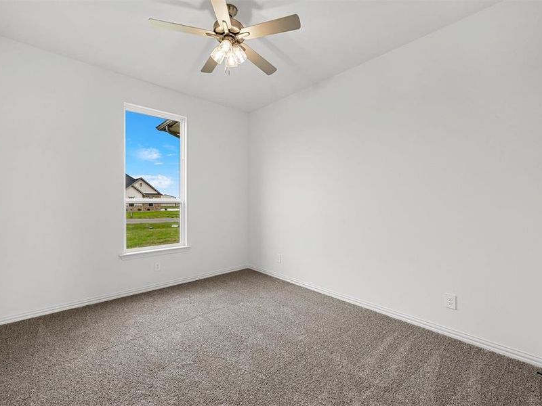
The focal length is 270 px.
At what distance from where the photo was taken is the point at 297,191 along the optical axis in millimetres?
3678

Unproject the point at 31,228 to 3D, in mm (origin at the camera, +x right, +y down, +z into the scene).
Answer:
(-2344, 248, 2639)

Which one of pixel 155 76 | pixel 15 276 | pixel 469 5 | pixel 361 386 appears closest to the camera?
pixel 361 386

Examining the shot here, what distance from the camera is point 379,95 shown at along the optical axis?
108 inches

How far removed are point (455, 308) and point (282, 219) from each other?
2.27 m

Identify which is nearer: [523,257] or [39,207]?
[523,257]

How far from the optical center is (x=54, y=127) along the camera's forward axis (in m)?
2.76

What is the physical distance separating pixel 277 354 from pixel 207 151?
294 cm

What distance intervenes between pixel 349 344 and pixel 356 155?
1895 millimetres

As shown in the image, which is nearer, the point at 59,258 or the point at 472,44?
the point at 472,44

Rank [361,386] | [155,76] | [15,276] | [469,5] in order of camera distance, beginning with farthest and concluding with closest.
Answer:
[155,76] > [15,276] > [469,5] > [361,386]

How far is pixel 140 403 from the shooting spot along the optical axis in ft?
5.03

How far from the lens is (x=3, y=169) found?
2.50m

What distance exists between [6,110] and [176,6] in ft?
6.25

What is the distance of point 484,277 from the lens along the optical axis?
6.78 ft

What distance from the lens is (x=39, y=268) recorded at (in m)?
2.68

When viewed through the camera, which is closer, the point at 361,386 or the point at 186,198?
the point at 361,386

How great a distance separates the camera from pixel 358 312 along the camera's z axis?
272cm

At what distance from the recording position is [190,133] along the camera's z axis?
380 cm

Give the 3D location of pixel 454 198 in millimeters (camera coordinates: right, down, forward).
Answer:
(1556, -38, 2222)

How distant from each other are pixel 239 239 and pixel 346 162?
2.22 meters

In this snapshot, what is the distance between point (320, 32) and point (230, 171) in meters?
2.42

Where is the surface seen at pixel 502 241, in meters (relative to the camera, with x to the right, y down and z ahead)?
(1.75, 0.29, 1.98)
